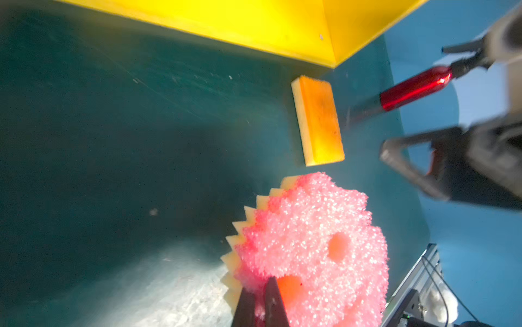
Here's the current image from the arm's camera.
Scanning this photo from top to bottom, which of the pink sponge seen at (308,240) or the orange sponge seen at (316,110) do you reach last?
Answer: the pink sponge
Lowering the maximum range of a depth filter until one of the pink sponge seen at (308,240) or the orange sponge seen at (316,110) is dropped, which goes first?
Answer: the orange sponge
Printing this photo line by line beginning at the top, would the orange sponge seen at (316,110) start printing earlier than the pink sponge seen at (308,240)?
Answer: yes
If a function returns true when its first argument is nearer the camera, does `check(the pink sponge seen at (308,240), the orange sponge seen at (316,110))` return true?
Answer: yes
